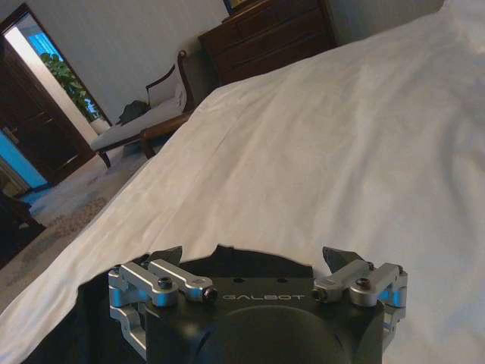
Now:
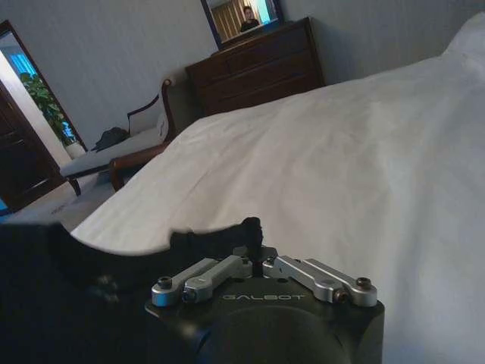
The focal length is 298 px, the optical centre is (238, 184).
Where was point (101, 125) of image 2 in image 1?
[122, 99]
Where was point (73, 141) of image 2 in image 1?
[97, 117]
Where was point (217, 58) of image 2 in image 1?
[229, 24]
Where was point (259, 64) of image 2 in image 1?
[270, 27]
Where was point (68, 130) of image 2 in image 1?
[91, 106]
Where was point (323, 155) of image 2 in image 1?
[317, 113]
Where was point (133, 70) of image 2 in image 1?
[148, 42]
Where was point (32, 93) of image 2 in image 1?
[54, 73]
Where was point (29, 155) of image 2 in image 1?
[60, 133]
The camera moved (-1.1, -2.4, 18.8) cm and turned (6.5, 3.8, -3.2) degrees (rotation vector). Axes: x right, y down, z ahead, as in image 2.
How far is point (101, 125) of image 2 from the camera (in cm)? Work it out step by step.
Match in image 1: (122, 99)
Lens distortion: small
With the camera's turn undone = (122, 99) rotated by (-6.5, -3.8, 3.2) degrees = (106, 126)
Disparity in x = 106 - 101 = 5 px, too small to triangulate
Estimated depth: about 381.8 cm
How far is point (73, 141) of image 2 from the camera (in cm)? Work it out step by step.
Match in image 1: (97, 117)
Lens distortion: small
With the camera's turn undone = (97, 117) rotated by (-6.5, -3.8, 3.2) degrees = (78, 142)
Disparity in x = 78 - 73 = 5 px, too small to triangulate
Estimated depth: about 485.9 cm
